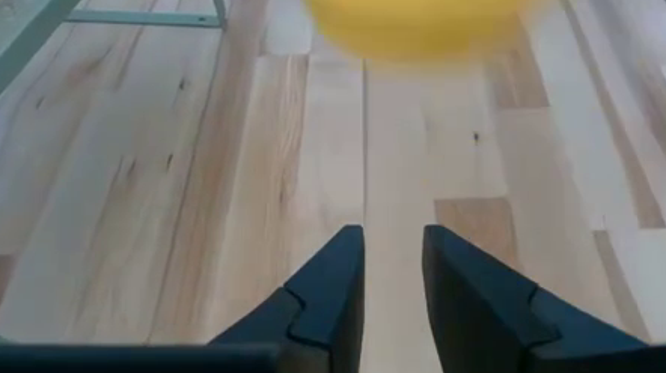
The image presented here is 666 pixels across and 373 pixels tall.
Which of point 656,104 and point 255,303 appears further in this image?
point 656,104

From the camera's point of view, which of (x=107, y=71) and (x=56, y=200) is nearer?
(x=56, y=200)

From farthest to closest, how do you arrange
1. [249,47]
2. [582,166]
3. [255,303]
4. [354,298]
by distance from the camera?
[249,47] > [582,166] > [255,303] > [354,298]

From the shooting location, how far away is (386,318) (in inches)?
10.47

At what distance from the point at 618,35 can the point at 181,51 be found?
0.357 metres

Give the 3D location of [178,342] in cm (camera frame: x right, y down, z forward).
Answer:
(-8.4, 8.5, 27.3)

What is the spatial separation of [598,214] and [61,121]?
388 millimetres

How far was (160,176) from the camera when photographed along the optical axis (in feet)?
1.116

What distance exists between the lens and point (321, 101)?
36.4 cm

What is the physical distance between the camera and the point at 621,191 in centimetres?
29.2

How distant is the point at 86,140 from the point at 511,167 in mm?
305

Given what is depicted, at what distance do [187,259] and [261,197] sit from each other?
0.059 m

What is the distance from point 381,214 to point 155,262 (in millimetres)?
141

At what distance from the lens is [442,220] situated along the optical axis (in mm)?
296

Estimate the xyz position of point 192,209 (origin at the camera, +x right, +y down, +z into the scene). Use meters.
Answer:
(-0.091, 0.015, 0.321)

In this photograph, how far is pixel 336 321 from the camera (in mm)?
65

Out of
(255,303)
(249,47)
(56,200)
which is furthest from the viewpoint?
(249,47)

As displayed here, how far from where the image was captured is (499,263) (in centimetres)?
8.4

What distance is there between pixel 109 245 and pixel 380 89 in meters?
0.214

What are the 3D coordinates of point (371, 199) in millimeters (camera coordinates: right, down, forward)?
(25, 8, 311)

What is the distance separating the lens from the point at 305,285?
3.02 inches

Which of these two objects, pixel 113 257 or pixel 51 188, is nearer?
pixel 113 257

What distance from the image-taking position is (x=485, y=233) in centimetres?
28.7
